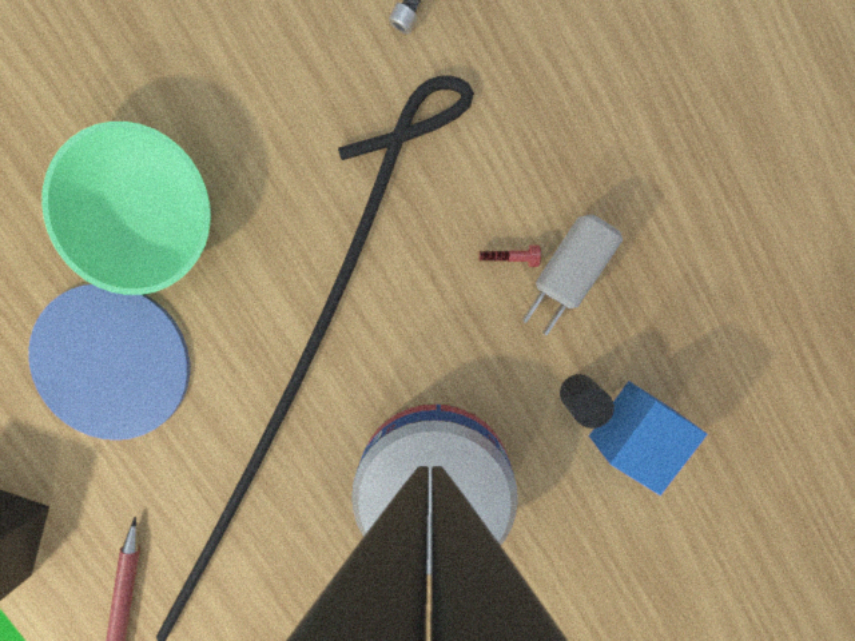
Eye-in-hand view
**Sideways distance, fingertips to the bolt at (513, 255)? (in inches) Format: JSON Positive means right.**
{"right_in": 1.7}

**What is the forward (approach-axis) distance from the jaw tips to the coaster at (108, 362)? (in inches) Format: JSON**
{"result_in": 5.5}

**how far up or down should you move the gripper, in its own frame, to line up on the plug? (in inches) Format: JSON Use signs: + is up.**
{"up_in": 2.2}

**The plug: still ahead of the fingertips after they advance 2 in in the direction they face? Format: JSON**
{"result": true}

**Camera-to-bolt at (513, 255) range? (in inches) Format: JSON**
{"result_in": 10.3}

